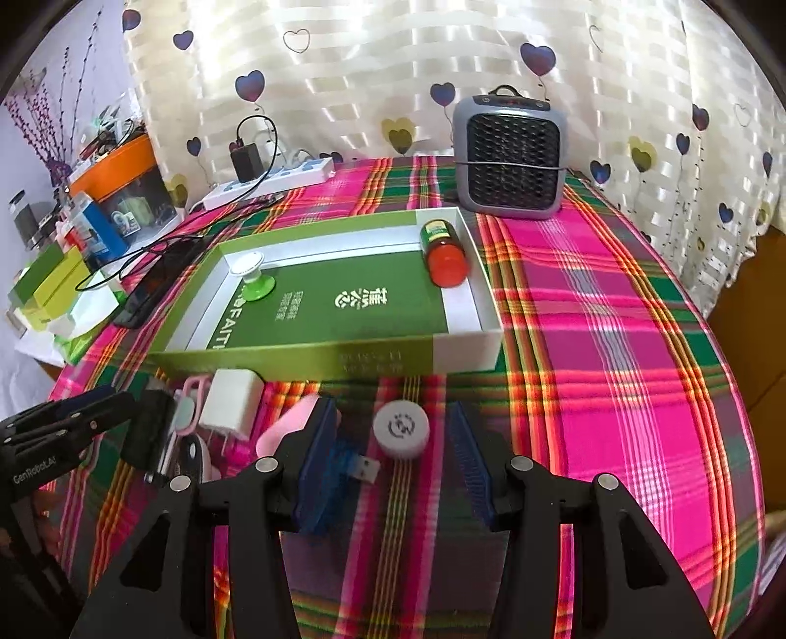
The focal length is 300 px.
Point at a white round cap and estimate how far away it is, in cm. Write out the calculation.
Position in the image: (401, 429)
Edges: (372, 429), (429, 429)
Size in the image = 429 − 372 = 57 px
Real size ≈ 2.7 cm
Distance = focal length × real size ÷ size in the image = 300 × 2.7 ÷ 57 = 14.2 cm
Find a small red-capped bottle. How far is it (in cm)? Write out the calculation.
Position in the image: (445, 247)
Edges: (424, 259), (463, 247)
Size in the image = √((463 − 424)² + (259 − 247)²) = 41 px
Real size ≈ 3.0 cm
Distance = focal length × real size ÷ size in the image = 300 × 3.0 ÷ 41 = 22.0 cm
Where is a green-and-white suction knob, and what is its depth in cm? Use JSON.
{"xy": [253, 277], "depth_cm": 23.5}
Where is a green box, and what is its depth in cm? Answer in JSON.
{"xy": [319, 357], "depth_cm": 16.2}
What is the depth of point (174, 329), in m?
0.202
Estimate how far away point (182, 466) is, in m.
0.132
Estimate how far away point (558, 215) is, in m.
0.300
